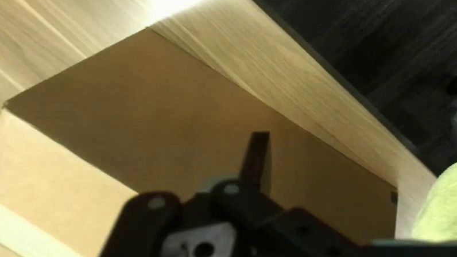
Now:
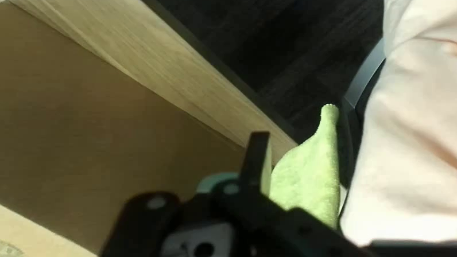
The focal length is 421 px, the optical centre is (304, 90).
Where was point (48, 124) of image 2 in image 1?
[199, 141]
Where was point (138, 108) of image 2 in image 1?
[269, 128]
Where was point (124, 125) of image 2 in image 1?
hidden
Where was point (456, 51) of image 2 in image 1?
out of view
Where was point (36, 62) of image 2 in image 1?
[180, 83]
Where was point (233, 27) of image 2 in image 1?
hidden
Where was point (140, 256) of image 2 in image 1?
on the gripper
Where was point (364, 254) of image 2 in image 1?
on the gripper
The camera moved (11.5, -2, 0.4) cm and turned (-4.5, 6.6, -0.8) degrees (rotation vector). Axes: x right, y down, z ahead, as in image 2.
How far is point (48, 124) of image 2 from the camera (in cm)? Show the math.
Match in image 1: (199, 141)
Lens distortion: small
Without the rotation = (199, 141) rotated by (4.5, -6.6, 0.8) degrees = (146, 107)
Disparity in x = 146 - 48 = 98 px
Pixels from centre = 146 - 304 = -158 px
Depth = (focal length * move right - pixels from centre * move ahead) / disparity = (421 * 11.5 - (-158) * 0.4) / 98 = (4841.5 - (-63.2)) / 98 = 4904.7 / 98 = 50.0 cm
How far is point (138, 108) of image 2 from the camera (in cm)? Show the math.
Match in image 1: (269, 128)
Lens distortion: small
Without the rotation = (269, 128) rotated by (4.5, -6.6, 0.8) degrees = (219, 94)
Disparity in x = 219 - 138 = 81 px
Pixels from centre = 219 - 304 = -85 px
Depth = (focal length * move right - pixels from centre * move ahead) / disparity = (421 * 11.5 - (-85) * 0.4) / 81 = (4841.5 - (-34)) / 81 = 4875.5 / 81 = 60.2 cm
